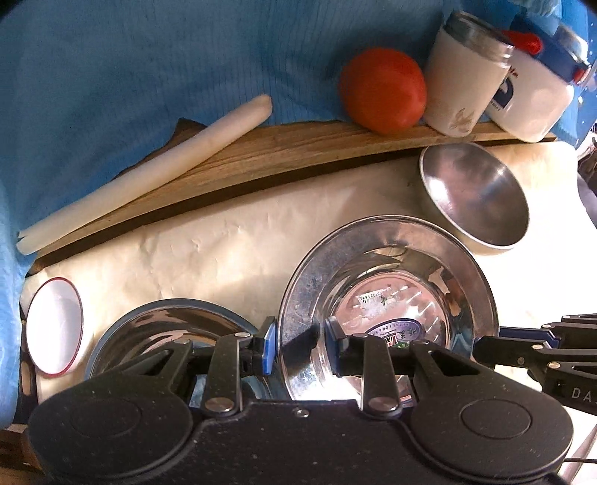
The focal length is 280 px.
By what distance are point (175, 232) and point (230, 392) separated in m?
0.213

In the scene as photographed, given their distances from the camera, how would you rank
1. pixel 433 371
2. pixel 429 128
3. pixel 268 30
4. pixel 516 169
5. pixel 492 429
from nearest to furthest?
1. pixel 492 429
2. pixel 433 371
3. pixel 268 30
4. pixel 429 128
5. pixel 516 169

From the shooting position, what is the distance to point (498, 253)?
0.819ft

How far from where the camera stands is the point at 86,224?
0.615 ft

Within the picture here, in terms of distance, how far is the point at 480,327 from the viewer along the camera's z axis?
0.525 feet

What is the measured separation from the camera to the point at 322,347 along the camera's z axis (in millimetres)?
158

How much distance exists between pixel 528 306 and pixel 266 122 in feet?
1.058

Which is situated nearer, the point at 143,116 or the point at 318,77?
the point at 143,116

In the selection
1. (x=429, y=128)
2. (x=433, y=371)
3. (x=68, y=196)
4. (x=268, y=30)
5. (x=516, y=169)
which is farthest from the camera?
(x=516, y=169)

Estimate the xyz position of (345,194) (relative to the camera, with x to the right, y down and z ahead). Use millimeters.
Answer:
(44, -61, 262)

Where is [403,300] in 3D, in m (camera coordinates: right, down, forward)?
(0.070, 0.028, 0.179)

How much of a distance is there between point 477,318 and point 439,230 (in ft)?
0.223

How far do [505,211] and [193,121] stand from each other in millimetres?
317

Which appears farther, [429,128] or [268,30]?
[429,128]

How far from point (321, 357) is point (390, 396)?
0.322 ft

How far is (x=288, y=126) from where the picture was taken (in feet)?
0.728

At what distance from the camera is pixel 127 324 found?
0.604 ft

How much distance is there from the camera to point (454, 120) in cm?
20.4

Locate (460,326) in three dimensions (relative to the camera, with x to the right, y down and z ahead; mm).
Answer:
(115, 49, 173)

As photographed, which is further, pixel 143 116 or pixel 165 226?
pixel 165 226

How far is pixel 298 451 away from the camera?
0.046 m

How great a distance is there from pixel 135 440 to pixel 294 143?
21.9 centimetres

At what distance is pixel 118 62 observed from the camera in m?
0.117
